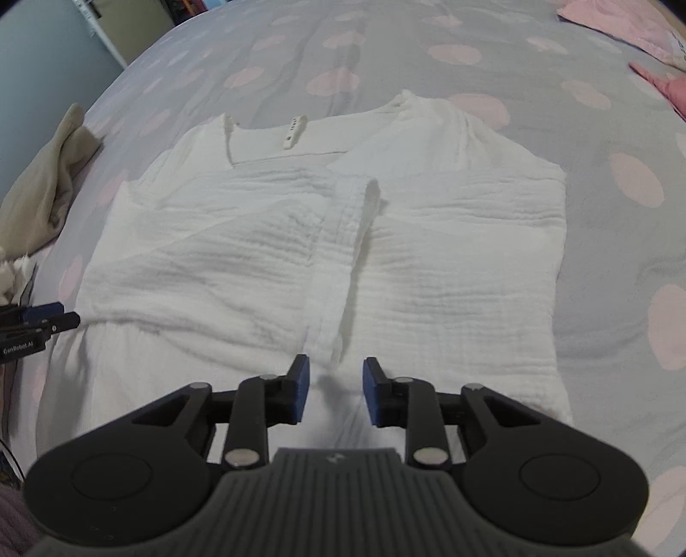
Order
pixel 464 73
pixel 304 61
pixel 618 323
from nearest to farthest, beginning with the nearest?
pixel 618 323
pixel 464 73
pixel 304 61

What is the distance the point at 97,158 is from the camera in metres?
0.450

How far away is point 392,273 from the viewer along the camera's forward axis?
0.199 metres

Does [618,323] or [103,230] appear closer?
[618,323]

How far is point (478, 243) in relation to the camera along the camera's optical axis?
7.61 inches

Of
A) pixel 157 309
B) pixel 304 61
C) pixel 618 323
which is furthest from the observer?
pixel 304 61

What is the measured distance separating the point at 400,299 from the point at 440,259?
36 millimetres

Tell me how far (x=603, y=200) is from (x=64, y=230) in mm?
670

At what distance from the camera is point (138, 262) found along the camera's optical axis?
0.818 ft

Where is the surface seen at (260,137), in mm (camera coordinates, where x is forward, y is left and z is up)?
(306, 80, 162)

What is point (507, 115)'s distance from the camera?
0.245 m

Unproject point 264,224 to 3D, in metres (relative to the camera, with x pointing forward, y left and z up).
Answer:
(0.216, 0.050, 0.047)

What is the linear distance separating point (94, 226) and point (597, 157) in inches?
22.65

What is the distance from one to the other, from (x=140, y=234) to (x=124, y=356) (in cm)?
12.4

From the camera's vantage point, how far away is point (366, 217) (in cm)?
20.4

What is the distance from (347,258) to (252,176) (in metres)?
0.111

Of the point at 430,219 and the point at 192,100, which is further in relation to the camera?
the point at 192,100

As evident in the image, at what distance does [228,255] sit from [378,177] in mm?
125

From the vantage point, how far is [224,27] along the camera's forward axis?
632mm

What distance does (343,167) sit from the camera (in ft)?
0.821

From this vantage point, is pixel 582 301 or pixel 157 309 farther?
pixel 157 309

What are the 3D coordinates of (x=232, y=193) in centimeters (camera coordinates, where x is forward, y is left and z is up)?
(24.6, 8.5, 8.1)

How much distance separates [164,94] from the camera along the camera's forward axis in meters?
0.484
